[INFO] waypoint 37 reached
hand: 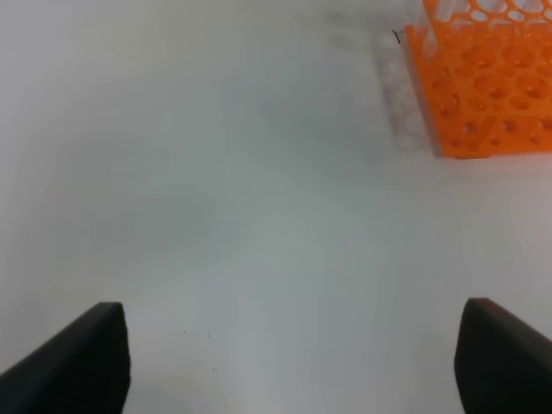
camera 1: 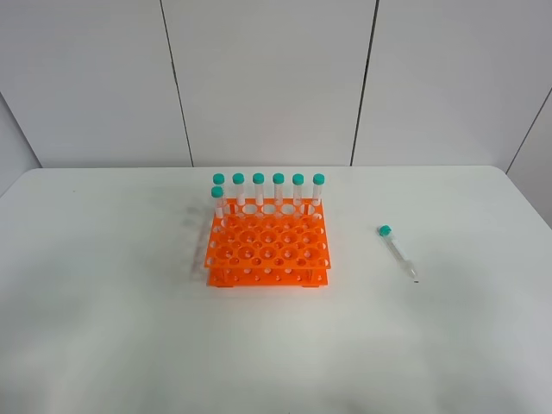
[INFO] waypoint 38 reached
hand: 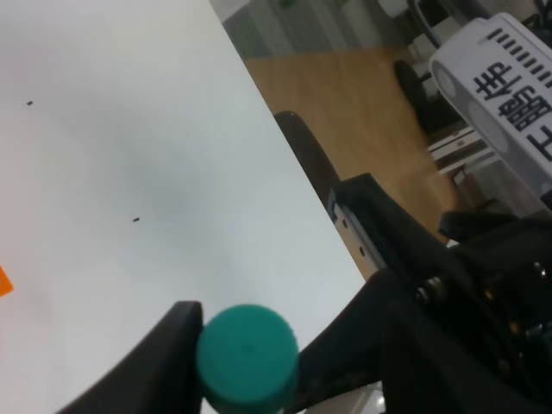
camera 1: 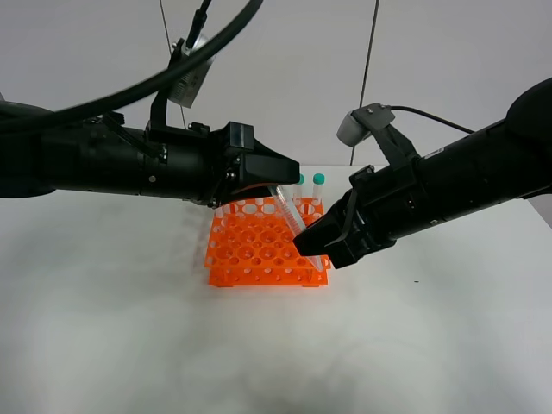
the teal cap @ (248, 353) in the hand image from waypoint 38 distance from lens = 11 centimeters
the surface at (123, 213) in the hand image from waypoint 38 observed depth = 43 centimeters
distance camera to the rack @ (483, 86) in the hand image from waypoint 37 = 41 centimeters
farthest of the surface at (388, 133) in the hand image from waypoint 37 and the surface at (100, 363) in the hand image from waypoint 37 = The surface at (388, 133) in the hand image from waypoint 37
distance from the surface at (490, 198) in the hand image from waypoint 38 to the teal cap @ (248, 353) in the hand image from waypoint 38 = 403 centimeters
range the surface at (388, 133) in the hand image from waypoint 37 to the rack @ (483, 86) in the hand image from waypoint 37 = 9 centimeters
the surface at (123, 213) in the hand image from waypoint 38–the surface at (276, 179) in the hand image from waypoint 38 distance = 22 centimeters
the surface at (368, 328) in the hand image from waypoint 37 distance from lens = 38 centimeters
